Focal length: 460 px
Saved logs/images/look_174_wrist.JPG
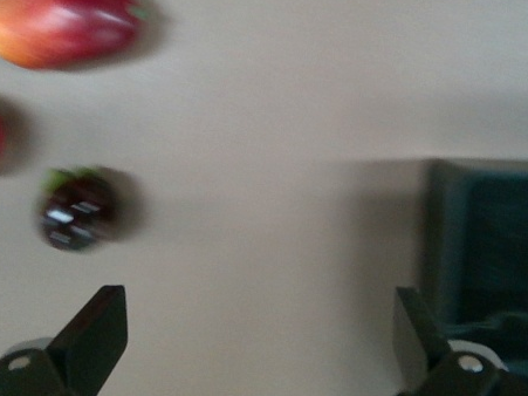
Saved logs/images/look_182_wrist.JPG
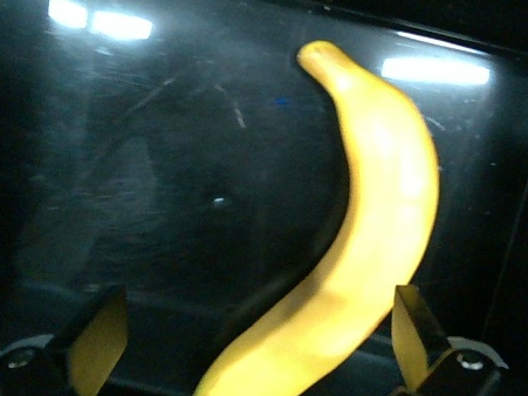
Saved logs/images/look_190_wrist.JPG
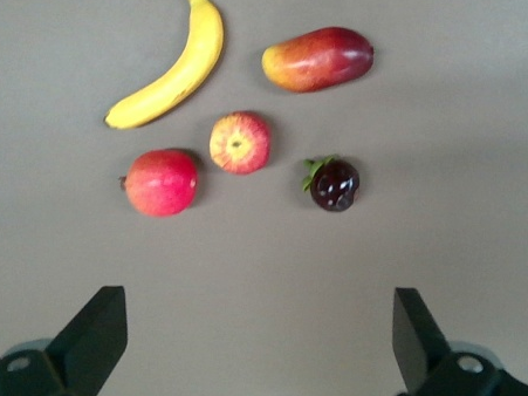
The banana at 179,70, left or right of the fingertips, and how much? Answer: 0.112 m left
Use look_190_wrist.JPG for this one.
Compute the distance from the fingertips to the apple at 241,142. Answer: 0.334 m
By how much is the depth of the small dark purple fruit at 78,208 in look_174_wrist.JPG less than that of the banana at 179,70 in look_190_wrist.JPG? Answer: 0.177 m
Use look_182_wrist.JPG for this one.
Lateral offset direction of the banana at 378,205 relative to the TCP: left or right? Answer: right
